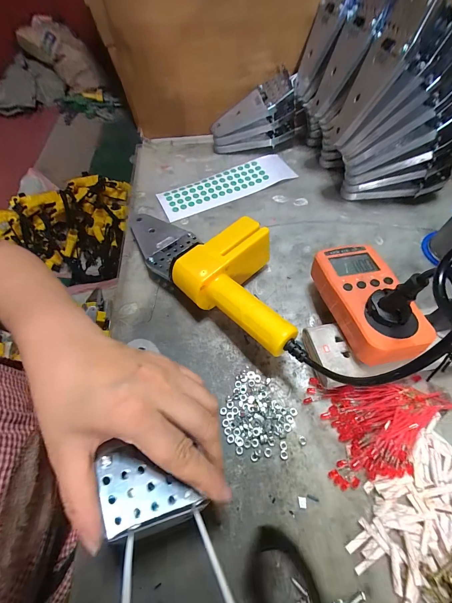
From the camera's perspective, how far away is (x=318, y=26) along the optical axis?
15.08 inches

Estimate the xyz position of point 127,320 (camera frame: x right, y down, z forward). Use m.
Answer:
(-0.117, 0.022, 0.306)

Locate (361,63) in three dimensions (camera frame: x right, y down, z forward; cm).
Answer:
(16.3, -28.5, 31.2)

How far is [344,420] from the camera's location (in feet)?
0.784

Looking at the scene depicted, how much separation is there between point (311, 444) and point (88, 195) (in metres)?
1.317

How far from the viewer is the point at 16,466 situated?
0.617ft

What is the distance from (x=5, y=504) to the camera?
174 millimetres

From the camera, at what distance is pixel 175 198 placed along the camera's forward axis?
39.8 centimetres

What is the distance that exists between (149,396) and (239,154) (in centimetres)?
44.6

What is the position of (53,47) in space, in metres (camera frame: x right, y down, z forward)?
(-1.079, -1.590, 1.626)

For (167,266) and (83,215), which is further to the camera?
(83,215)

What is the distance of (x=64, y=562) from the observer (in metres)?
0.261

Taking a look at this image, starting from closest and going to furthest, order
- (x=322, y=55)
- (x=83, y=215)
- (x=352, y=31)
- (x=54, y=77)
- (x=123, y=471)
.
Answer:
(x=123, y=471) < (x=352, y=31) < (x=322, y=55) < (x=83, y=215) < (x=54, y=77)

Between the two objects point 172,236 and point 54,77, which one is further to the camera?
point 54,77

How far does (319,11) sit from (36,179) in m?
1.643

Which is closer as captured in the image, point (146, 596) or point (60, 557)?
point (146, 596)

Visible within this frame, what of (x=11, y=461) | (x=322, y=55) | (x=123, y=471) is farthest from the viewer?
(x=322, y=55)

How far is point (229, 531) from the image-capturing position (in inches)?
8.19

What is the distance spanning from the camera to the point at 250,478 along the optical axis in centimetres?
22.5

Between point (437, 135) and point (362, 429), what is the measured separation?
34.9 centimetres

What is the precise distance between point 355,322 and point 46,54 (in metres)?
2.481

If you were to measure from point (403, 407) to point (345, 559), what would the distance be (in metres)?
0.131

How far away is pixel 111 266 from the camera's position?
1.288 metres
